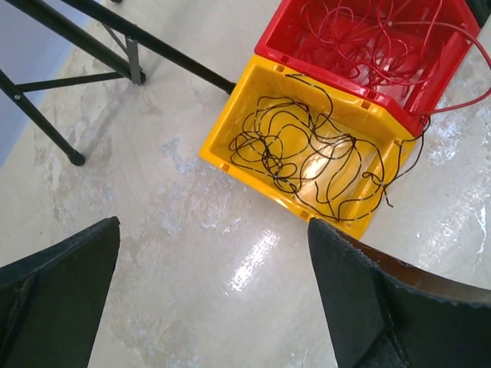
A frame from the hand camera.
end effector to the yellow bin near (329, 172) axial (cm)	16.0
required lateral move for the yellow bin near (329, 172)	right
